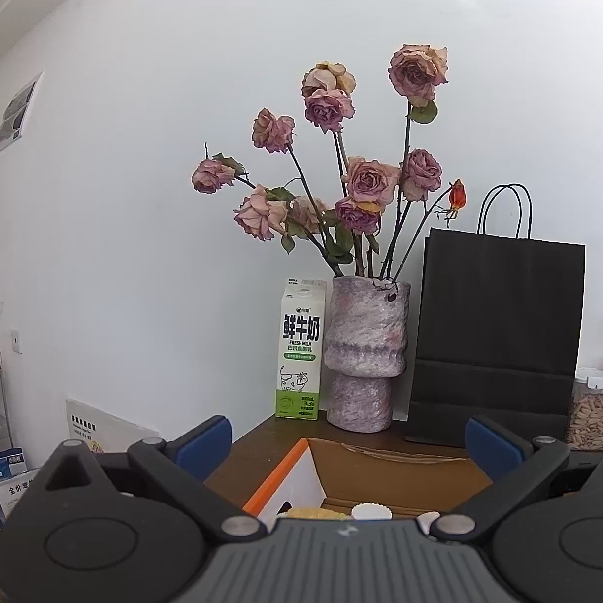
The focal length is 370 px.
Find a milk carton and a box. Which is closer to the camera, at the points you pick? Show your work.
Milk carton: pixel (301, 303), depth ≈ 59.8 cm
Box: pixel (328, 475), depth ≈ 34.6 cm
Depths: 34.6 < 59.8
Closer: box
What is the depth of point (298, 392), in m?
0.61
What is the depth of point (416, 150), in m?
0.46
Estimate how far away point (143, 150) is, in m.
0.77
